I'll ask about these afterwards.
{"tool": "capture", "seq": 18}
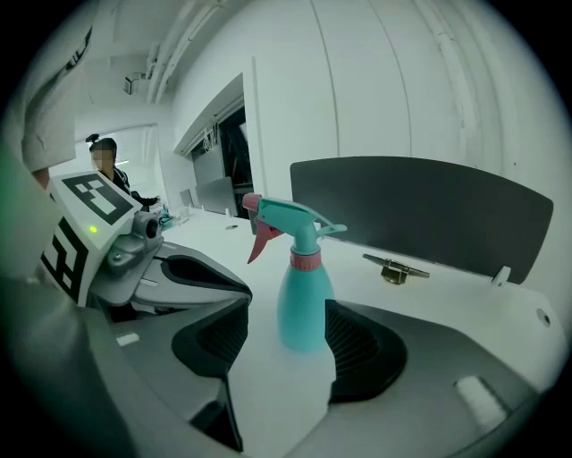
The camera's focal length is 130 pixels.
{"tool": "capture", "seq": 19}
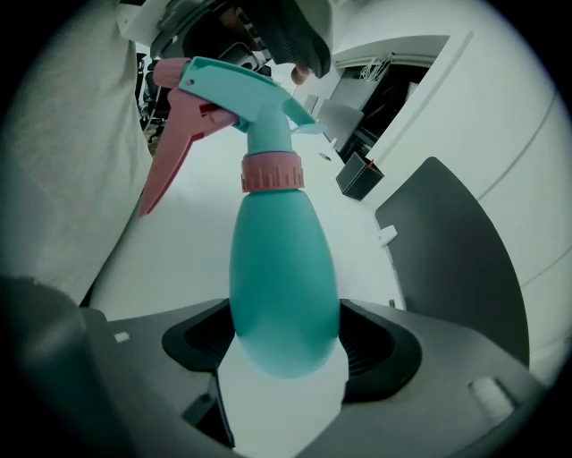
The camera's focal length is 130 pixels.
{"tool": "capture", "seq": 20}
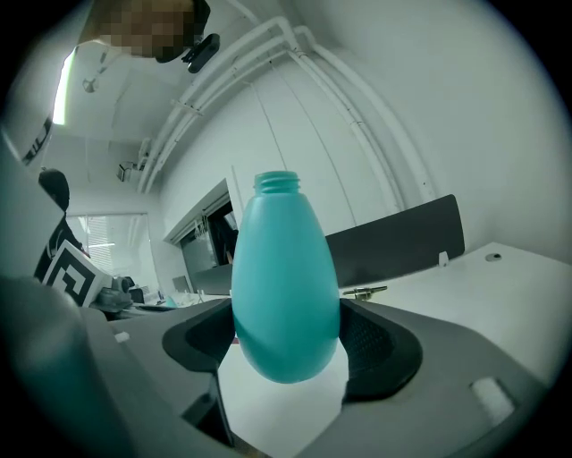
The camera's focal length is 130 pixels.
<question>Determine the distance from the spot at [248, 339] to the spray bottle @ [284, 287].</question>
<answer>0.050m.</answer>
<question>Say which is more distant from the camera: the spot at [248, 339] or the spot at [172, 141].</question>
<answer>The spot at [172, 141].</answer>
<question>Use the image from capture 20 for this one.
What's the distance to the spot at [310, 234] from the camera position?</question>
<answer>0.082m.</answer>
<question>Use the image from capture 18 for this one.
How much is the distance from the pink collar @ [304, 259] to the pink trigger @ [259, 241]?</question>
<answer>0.044m.</answer>
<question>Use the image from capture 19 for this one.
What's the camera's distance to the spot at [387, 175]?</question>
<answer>0.554m.</answer>
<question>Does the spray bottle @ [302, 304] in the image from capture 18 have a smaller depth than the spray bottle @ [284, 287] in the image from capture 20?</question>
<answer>No.</answer>
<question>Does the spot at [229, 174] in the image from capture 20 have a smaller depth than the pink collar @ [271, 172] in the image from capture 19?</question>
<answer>No.</answer>
